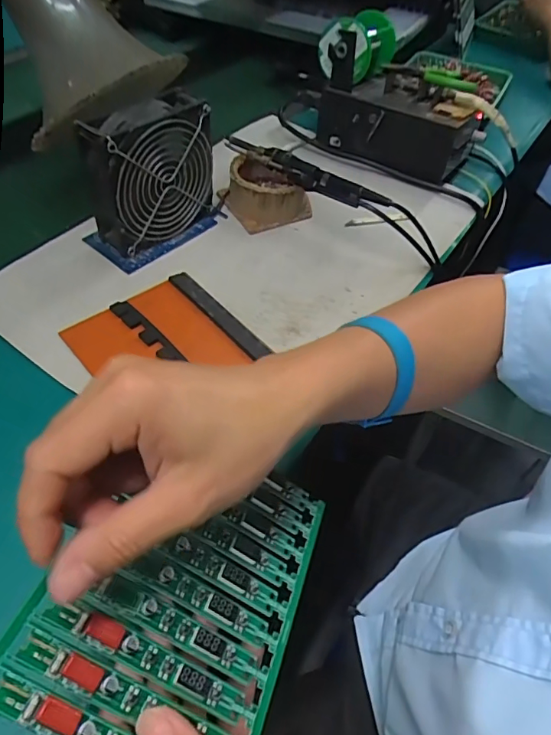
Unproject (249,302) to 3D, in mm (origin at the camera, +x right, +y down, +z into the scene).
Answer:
(-25, -61, 465)

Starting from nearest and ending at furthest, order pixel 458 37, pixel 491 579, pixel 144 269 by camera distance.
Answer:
pixel 491 579, pixel 144 269, pixel 458 37

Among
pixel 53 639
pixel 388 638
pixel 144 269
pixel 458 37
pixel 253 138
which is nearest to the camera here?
pixel 53 639

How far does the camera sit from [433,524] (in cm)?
60.6

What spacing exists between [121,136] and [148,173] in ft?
0.14

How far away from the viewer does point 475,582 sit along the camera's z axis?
0.34 meters

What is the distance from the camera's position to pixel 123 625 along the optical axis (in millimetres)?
226

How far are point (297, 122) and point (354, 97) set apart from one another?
111mm

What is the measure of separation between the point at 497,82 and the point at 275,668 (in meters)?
0.94

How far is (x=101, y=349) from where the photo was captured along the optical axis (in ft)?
1.36

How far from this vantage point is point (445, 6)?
36.00 inches

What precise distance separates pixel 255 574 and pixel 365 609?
275mm

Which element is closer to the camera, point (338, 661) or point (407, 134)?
point (338, 661)

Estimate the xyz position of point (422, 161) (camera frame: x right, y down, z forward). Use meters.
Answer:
(0.179, -0.252, 0.605)

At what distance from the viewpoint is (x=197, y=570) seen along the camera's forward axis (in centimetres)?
25.7

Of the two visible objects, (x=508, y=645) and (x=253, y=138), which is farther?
(x=253, y=138)

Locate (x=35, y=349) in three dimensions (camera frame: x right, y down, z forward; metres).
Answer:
(-0.199, -0.015, 0.410)

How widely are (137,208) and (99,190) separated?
3.7 centimetres

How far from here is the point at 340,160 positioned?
628mm

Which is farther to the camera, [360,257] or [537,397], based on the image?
[360,257]

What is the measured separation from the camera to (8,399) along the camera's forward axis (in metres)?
0.38

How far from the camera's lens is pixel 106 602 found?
0.23 metres

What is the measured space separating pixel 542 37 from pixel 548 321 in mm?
921
